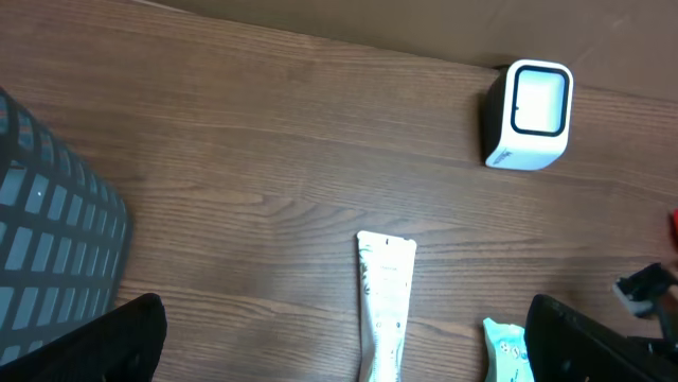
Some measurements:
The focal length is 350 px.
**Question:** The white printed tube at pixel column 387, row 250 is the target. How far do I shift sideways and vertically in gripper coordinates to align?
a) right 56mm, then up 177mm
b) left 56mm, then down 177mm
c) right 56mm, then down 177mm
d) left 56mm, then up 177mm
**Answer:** c) right 56mm, then down 177mm

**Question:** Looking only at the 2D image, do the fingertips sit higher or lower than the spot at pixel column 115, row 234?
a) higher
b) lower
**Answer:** b) lower

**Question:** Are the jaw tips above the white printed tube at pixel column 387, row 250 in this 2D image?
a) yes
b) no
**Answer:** b) no

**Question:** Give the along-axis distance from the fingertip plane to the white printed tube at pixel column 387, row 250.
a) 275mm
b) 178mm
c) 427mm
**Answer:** a) 275mm

